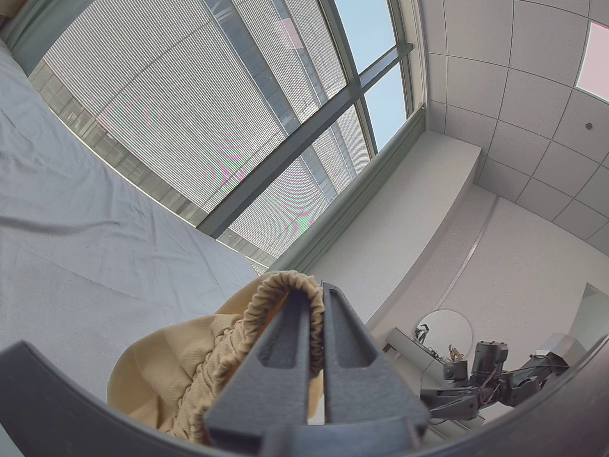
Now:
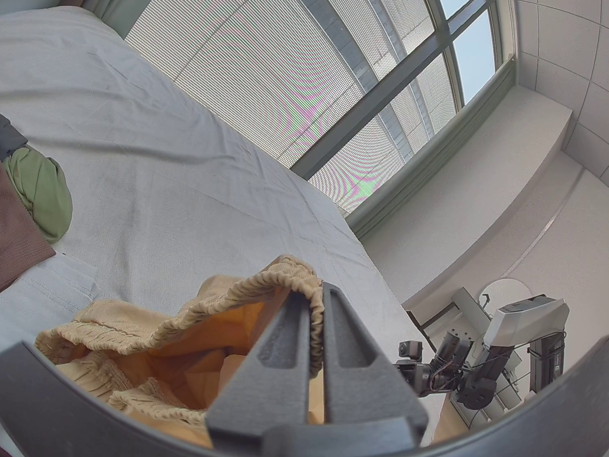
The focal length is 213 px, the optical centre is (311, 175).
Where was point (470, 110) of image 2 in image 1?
[384, 155]
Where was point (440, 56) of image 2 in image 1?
[352, 107]
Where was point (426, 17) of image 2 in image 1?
[340, 72]
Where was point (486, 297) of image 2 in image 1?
[425, 327]
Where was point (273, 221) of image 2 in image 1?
[157, 297]
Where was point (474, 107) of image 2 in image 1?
[387, 152]
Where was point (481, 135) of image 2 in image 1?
[395, 179]
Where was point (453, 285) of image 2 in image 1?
[386, 326]
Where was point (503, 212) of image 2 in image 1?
[423, 251]
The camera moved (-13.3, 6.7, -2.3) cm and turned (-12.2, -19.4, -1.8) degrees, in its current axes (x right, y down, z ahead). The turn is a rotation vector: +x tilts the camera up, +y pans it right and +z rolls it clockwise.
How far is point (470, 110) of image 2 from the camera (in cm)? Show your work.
Same point in image 1: (384, 155)
Lens distortion: too large to triangulate
Depth by eye ≈ 175.1 cm
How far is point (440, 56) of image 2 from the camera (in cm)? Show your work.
Same point in image 1: (352, 107)
Lens distortion: too large to triangulate
Depth by eye ≈ 148.4 cm
